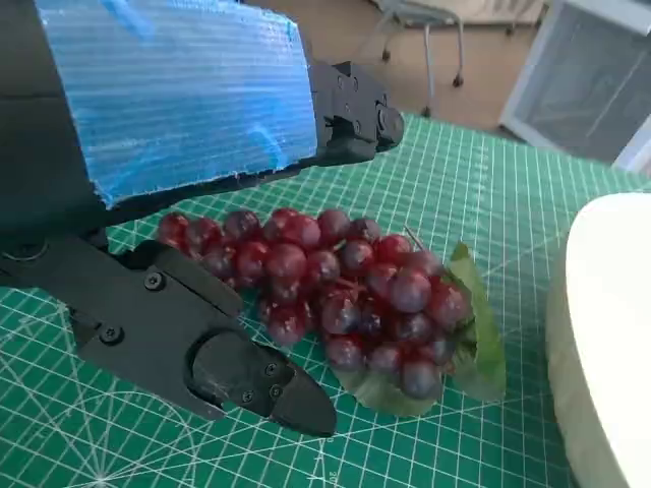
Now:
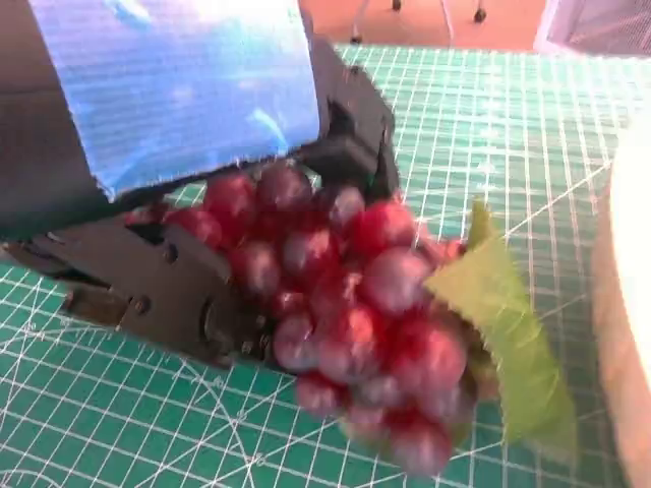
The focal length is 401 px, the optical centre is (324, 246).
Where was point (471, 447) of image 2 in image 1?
[461, 405]
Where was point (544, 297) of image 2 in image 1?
[511, 318]
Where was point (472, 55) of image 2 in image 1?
[466, 132]
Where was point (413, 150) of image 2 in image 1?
[423, 201]
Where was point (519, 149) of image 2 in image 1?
[499, 213]
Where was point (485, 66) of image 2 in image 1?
[477, 144]
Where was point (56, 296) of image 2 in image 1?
hidden
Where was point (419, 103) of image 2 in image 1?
[427, 165]
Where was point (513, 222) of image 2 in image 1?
[492, 264]
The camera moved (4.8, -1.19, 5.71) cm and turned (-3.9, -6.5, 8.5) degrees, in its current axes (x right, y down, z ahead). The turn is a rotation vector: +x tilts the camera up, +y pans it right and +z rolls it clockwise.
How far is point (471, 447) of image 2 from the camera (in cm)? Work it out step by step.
Same point in image 1: (461, 405)
Lens distortion: small
Corrected for the turn = (461, 405) rotated by (3.9, 6.5, -8.5) degrees = (531, 356)
Disparity in y = 356 - 447 = -91 px
Pixels from centre = 356 - 246 = 110 px
Depth = (focal length · move down - pixels from centre · move ahead) / disparity = (401 · (-1.19) - 110 · 5.71) / (-91) = (-477.19 - 628.1) / (-91) = -1105.29 / (-91) = 12.1 cm
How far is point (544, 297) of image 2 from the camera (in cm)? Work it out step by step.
Same point in image 1: (511, 318)
Lens distortion: small
Corrected for the turn = (511, 318) rotated by (3.9, 6.5, -8.5) degrees = (575, 260)
Disparity in y = 260 - 297 = -37 px
Pixels from centre = 260 - 246 = 14 px
Depth = (focal length · move down - pixels from centre · move ahead) / disparity = (401 · (-1.19) - 14 · 5.71) / (-37) = (-477.19 - 79.94) / (-37) = -557.13 / (-37) = 15.1 cm
